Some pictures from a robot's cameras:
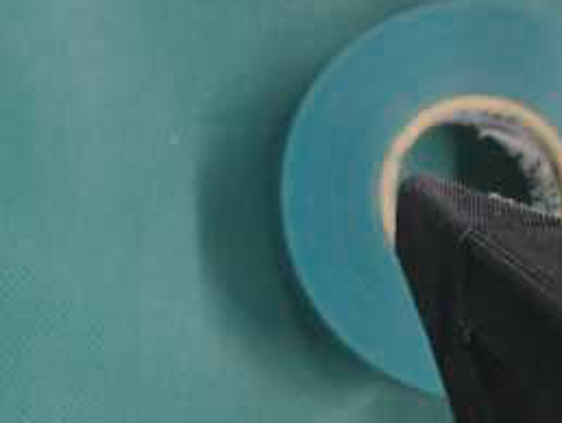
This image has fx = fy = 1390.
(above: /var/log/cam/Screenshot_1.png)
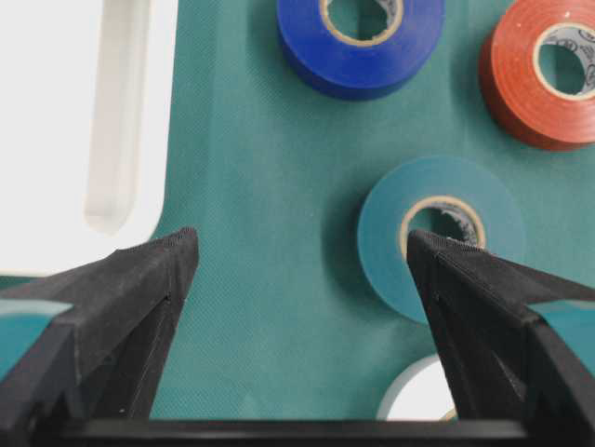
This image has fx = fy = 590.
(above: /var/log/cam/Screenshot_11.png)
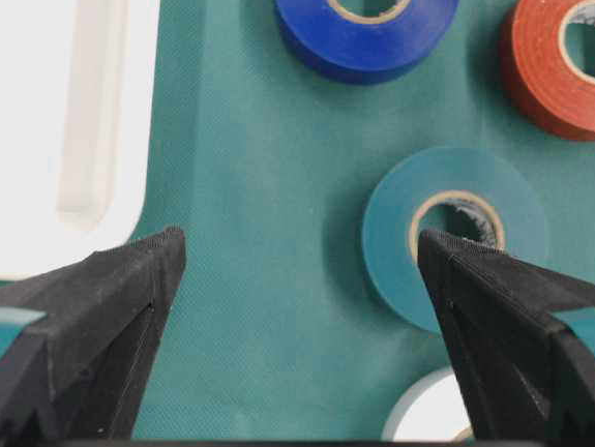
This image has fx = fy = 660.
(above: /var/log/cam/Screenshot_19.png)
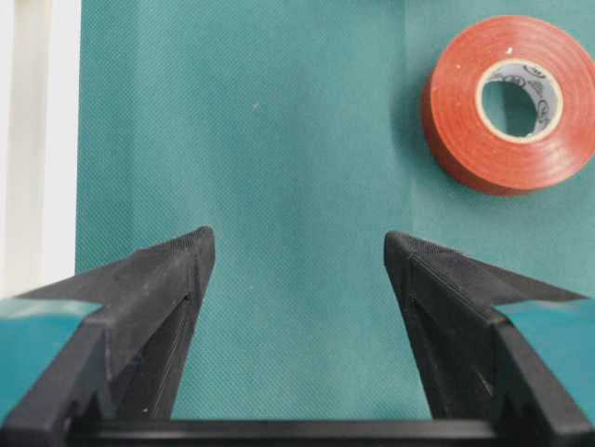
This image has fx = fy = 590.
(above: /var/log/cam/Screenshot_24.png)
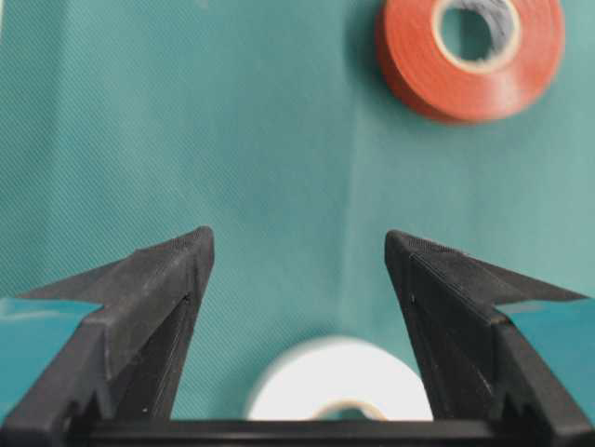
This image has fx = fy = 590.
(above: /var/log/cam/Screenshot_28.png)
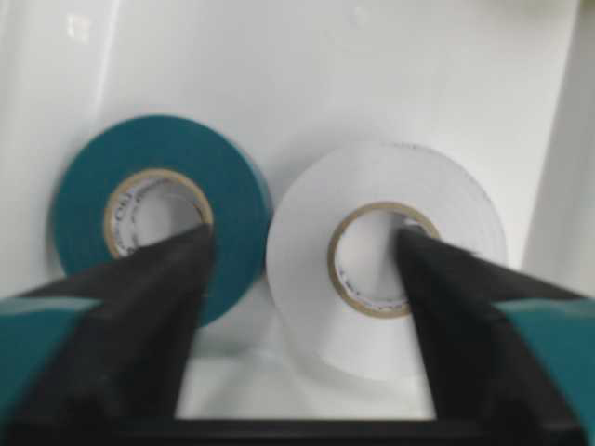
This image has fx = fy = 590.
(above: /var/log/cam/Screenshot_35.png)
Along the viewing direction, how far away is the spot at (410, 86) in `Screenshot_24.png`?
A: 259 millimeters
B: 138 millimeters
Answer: A: 259 millimeters
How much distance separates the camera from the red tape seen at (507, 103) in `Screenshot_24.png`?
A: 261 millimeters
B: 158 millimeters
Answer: A: 261 millimeters
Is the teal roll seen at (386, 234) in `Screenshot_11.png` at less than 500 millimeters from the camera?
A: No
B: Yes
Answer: B: Yes
